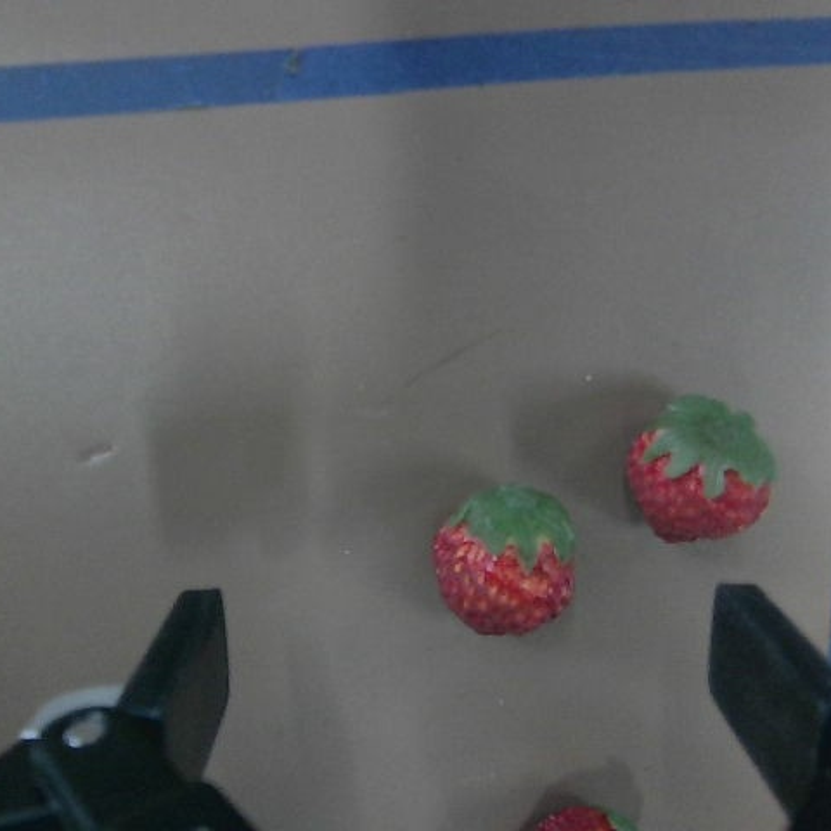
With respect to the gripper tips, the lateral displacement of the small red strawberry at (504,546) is 0.9 centimeters to the right.
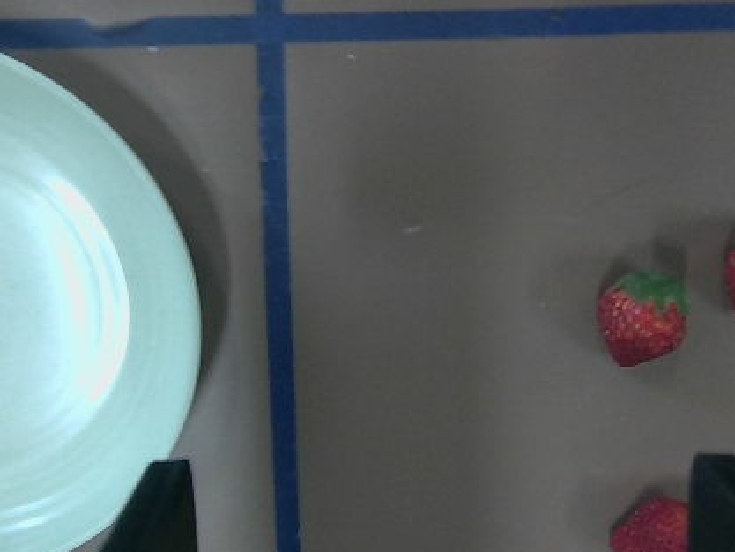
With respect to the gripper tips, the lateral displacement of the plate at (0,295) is 15.3 centimeters to the left.
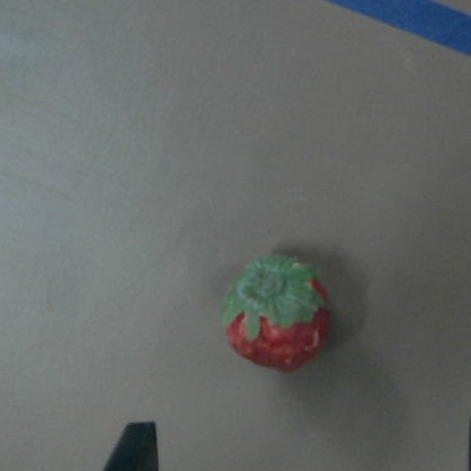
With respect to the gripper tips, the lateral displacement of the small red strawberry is 0.9 centimeters to the left.
